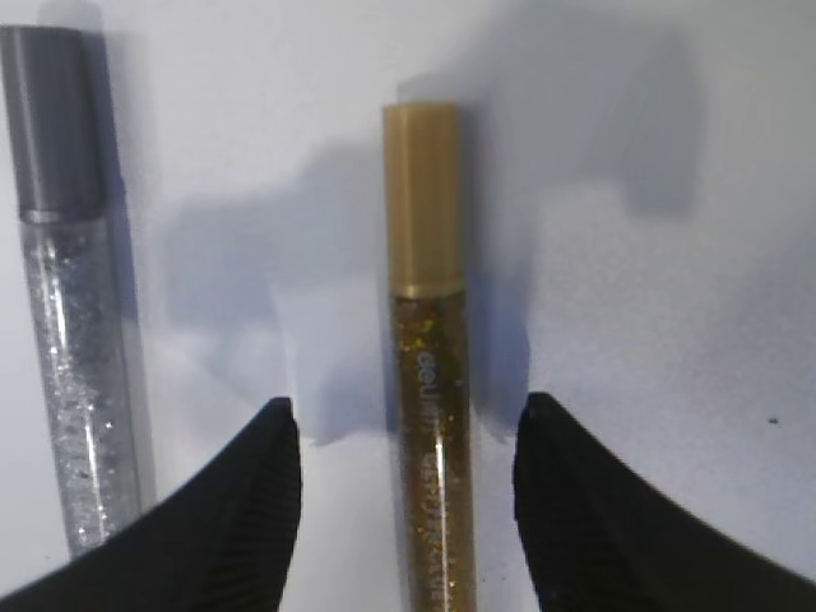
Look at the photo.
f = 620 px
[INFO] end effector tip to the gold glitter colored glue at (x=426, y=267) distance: 1.3 inches.
